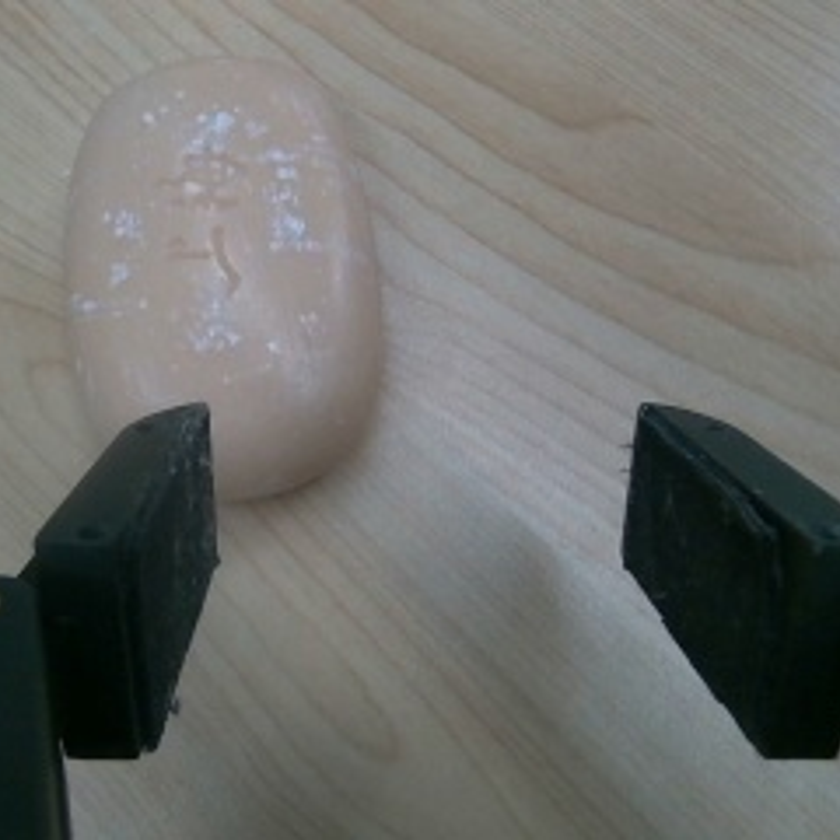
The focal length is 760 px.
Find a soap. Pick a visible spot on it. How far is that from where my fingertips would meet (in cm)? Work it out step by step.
Where the fingertips would meet: at (422, 463), depth ~ 11.2 cm
Soap: at (222, 278), depth ~ 12.9 cm
Ahead = object depth - fingertip depth = 12.9 - 11.2 = 1.7 cm
Right of the fingertips ~ -3.3 cm
Down from the fingertips ~ -3.0 cm
Total distance = sqrt(ahead**2 + right**2 + down**2) = sqrt(1.7**2 + (-3.3)**2 + (-3.0)**2) = 4.8 cm
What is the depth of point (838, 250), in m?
0.153
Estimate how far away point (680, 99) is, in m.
0.166
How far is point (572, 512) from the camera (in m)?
0.140
